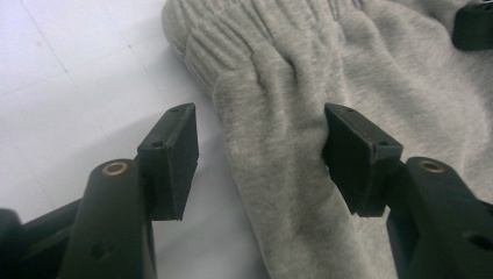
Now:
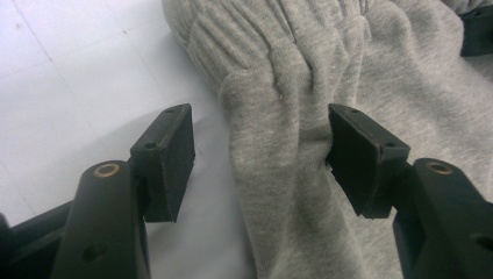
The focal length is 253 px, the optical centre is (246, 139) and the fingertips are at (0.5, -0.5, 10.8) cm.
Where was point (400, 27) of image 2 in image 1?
[369, 31]
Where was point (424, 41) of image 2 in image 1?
[393, 44]
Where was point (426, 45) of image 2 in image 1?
[394, 48]
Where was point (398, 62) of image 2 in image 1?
[369, 62]
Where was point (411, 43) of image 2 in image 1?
[379, 46]
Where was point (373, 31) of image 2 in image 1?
[346, 35]
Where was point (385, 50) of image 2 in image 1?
[358, 51]
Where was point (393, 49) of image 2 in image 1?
[365, 51]
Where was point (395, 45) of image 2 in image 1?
[366, 47]
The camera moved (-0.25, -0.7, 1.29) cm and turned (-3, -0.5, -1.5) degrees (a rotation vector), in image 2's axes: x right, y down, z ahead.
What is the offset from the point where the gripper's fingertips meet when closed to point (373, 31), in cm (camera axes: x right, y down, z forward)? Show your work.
Same point in image 1: (346, 35)
Lens distortion: small, but there's too little parallax to triangulate reliably
Estimated depth ≈ 11.8 cm
Right of the camera = (x - centre x) × depth / focal length = (373 - 246) × 11.8 / 253 = 5.9 cm
Down from the camera = (y - centre y) × depth / focal length = (31 - 139) × 11.8 / 253 = -5.0 cm
Offset = (right, down, depth) - fingertips = (5.9, -5.0, 11.8) - (0.5, -0.5, 10.8) = (5.4, -4.5, 1.0) cm
Would the fingertips close on that exact spot? no
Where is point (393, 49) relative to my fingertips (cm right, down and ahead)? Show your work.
Same point in image 1: (365, 51)
Lens distortion: small
Without the rotation = (365, 51) rotated by (3, 0.5, 1.5) degrees = (373, 39)
Disparity in x = 373 - 393 = -20 px
Pixels from centre = 373 - 246 = 127 px
Depth = (focal length × move right - pixels from centre × move ahead) / disparity = (253 × (-0.25) - 127 × 1.29) / (-20) = (-63.25 - 163.83) / (-20) = -227.08 / (-20) = 11.4 cm
Right of the camera = (x - centre x) × depth / focal length = (393 - 246) × 11.4 / 253 = 6.6 cm
Down from the camera = (y - centre y) × depth / focal length = (49 - 139) × 11.4 / 253 = -4.1 cm
Offset = (right, down, depth) - fingertips = (6.6, -4.1, 11.4) - (0.5, -0.5, 10.8) = (6.1, -3.6, 0.6) cm
Would the fingertips close on that exact spot? no
